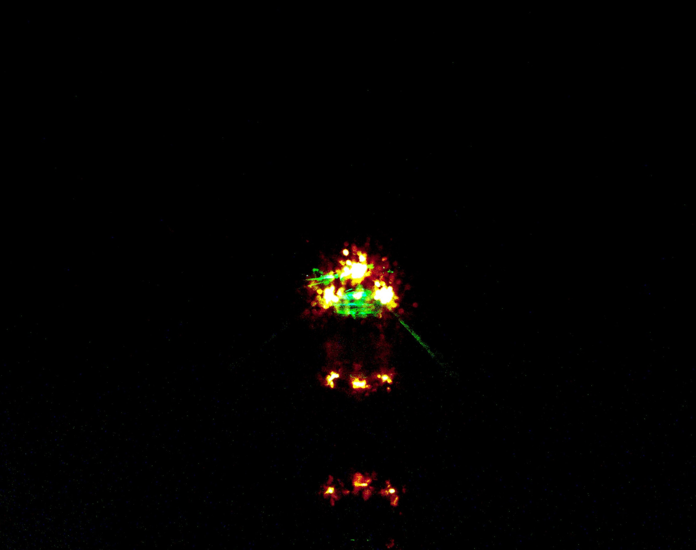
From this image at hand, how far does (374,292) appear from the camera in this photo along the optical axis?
7.35m

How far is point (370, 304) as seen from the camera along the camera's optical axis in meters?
7.29

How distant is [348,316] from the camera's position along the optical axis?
24.1 feet

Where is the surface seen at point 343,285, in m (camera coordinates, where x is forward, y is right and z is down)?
(7.32, -0.28, 0.34)

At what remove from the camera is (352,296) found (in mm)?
7348

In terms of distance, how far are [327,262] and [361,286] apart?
1.16m

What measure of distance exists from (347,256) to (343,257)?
0.12m

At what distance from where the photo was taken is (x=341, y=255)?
7.41 metres

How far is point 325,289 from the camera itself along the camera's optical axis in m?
7.42

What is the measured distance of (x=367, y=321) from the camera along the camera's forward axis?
737 cm

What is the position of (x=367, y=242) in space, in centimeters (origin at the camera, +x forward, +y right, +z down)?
(739, 42, -86)

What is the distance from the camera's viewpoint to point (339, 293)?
24.1ft

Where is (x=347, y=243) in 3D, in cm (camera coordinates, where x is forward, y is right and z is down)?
(733, -15, -83)

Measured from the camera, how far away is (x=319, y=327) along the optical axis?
7510mm
